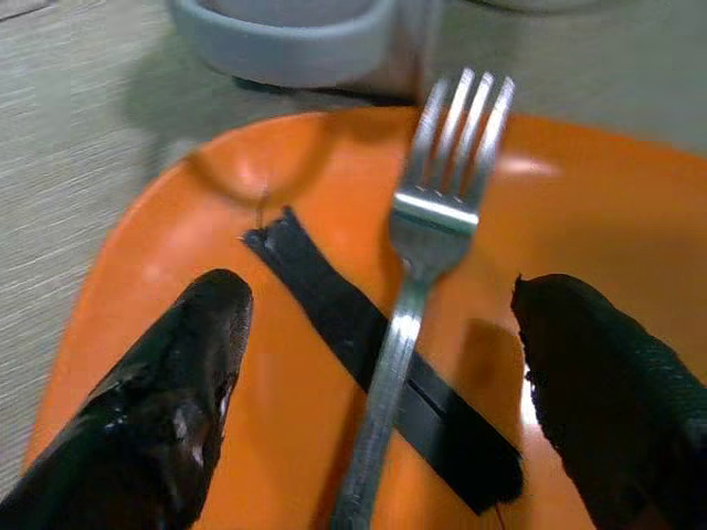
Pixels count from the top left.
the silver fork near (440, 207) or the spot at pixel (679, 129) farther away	The spot at pixel (679, 129).
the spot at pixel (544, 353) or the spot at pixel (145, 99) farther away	The spot at pixel (145, 99).
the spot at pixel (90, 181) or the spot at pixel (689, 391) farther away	The spot at pixel (90, 181).
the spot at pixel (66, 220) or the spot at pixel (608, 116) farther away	The spot at pixel (608, 116).
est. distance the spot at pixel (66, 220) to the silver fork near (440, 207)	11.3 cm.
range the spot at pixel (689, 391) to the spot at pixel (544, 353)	2.9 cm.
